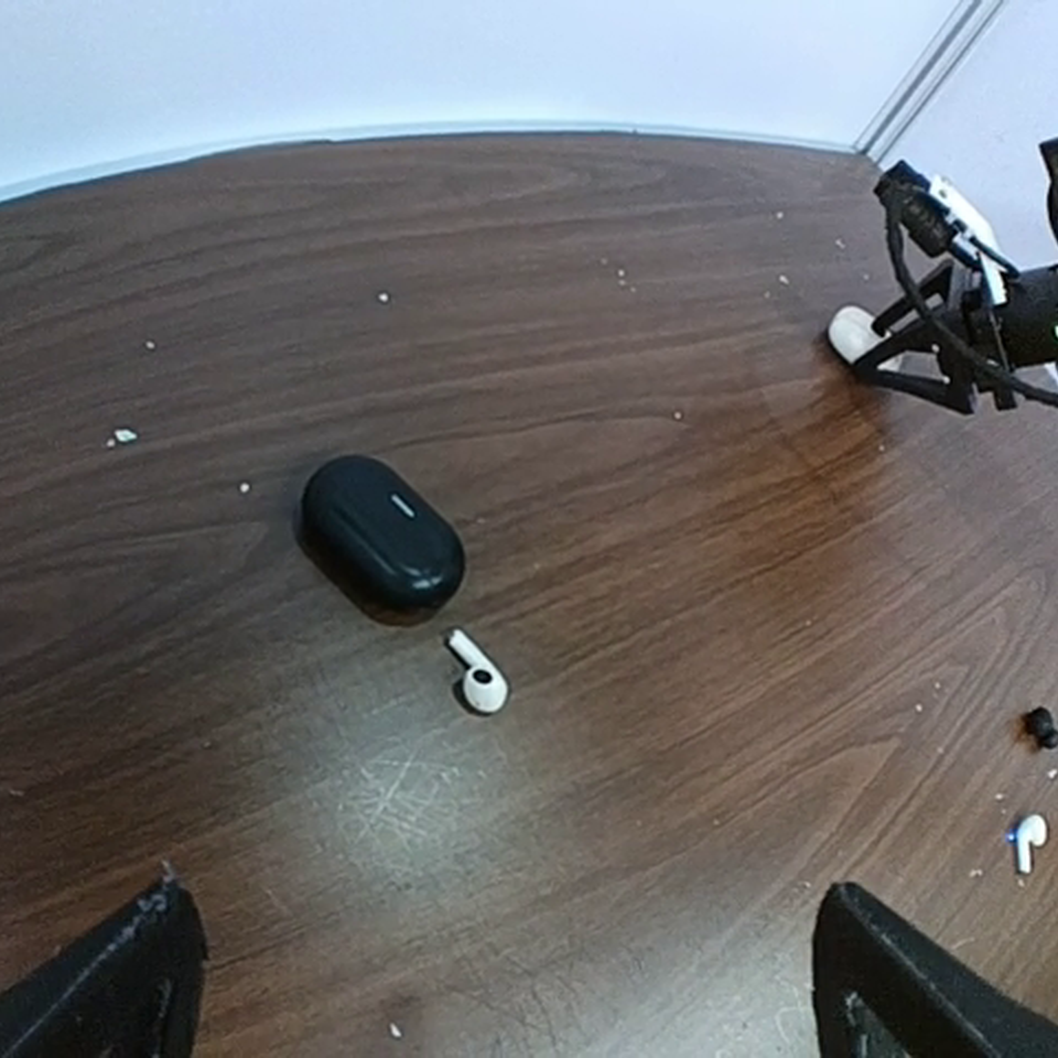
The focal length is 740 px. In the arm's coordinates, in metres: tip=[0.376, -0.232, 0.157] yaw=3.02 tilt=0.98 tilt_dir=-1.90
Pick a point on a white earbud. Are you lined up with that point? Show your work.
White earbud: pixel (483, 684)
Spot straight below the gripper: (375, 934)
Error right in the image ≈ 0.032 m
Error up in the image ≈ 0.089 m
Image right, in the arm's axes = (cos(yaw), sin(yaw)) = (cos(3.02), sin(3.02)) = (-0.993, 0.121)
Image up, in the arm's axes = (-sin(yaw), cos(yaw)) = (-0.121, -0.993)
Move = error right × image right + error up × image up = 0.032 × (-0.993, 0.121) + 0.089 × (-0.121, -0.993) = (-0.043, -0.085) m
Target = tip + move = (0.376, -0.232) + (-0.043, -0.085) = (0.333, -0.317) m
Distance to move = √((-0.043)² + (-0.085)²) = 0.095 m
Lined up (within 0.02 m)? 0.095 ≥ 0.02, so no
